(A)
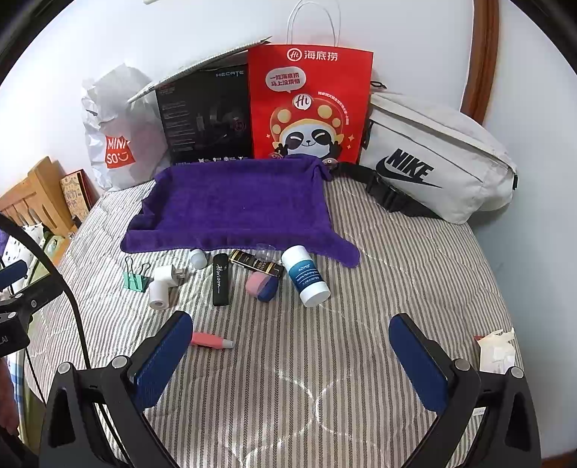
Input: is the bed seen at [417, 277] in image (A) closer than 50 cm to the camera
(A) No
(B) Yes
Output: (B)
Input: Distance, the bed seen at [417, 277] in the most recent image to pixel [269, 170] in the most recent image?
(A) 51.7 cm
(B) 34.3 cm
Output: (B)
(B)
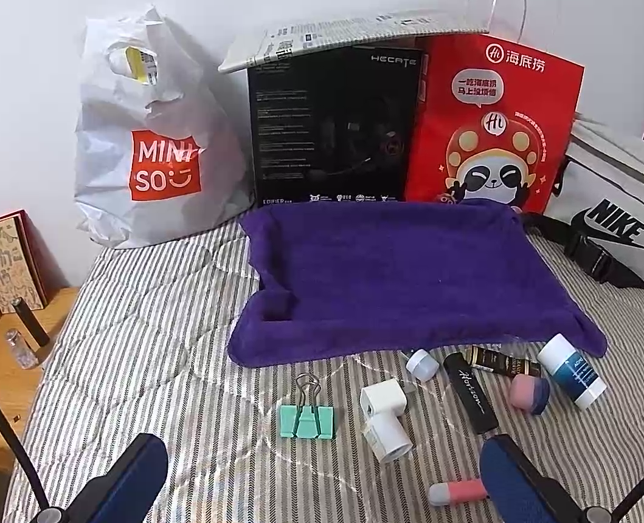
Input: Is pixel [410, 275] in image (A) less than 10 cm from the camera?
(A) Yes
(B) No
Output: (B)
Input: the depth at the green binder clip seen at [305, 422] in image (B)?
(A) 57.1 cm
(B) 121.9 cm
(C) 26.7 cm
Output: (C)
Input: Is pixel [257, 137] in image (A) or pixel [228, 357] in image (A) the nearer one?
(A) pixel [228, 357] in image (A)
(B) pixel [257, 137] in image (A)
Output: (A)
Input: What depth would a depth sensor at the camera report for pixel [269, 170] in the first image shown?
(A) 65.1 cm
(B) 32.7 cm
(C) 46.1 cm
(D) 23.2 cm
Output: (C)
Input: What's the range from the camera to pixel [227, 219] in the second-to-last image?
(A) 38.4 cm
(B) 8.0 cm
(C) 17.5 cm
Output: (A)
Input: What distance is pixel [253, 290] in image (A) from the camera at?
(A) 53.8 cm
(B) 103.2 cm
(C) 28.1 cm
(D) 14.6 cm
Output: (C)
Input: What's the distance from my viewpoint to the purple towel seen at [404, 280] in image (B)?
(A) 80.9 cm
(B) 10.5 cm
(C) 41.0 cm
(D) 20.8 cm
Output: (C)
